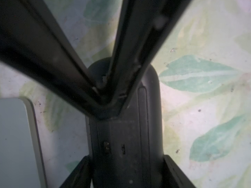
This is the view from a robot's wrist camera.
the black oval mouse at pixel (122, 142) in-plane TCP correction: left: 0.003 m, up: 0.030 m
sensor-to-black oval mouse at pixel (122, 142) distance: 0.071 m
